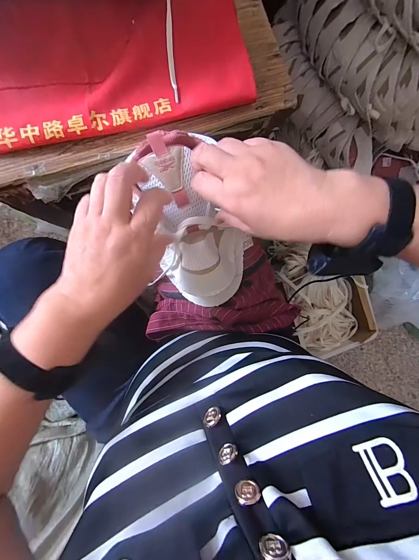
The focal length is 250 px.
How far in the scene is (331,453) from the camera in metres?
0.170

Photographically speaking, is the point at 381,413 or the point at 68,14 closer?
the point at 381,413

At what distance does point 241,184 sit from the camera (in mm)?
217

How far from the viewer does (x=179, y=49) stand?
1.017ft

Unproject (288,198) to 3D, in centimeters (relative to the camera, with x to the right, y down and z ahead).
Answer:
(6.6, -6.7, 20.5)

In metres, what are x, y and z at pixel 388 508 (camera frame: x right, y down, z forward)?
(0.107, 0.137, 0.148)

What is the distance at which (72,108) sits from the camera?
0.295 metres

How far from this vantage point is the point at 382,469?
0.158 meters

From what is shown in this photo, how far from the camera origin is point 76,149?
1.005ft

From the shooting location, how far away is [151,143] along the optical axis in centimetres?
26.7

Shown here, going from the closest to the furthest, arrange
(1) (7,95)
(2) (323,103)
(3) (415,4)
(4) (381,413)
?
(4) (381,413) → (1) (7,95) → (3) (415,4) → (2) (323,103)

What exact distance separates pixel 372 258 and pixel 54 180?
1.227ft

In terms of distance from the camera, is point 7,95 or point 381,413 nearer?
point 381,413

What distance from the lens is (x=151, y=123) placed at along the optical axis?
0.307 meters

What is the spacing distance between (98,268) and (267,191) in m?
0.160

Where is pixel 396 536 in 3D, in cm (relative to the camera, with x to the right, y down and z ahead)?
(10.7, 14.6, 14.1)

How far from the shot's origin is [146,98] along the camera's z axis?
0.308 meters

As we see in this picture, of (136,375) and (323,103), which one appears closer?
(136,375)

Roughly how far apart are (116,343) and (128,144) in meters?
0.320

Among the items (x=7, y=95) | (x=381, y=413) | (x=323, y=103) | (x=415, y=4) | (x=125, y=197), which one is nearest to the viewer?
(x=381, y=413)

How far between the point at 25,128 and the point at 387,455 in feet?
1.487

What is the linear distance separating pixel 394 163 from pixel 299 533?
0.975 metres

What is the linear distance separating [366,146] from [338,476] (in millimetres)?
817
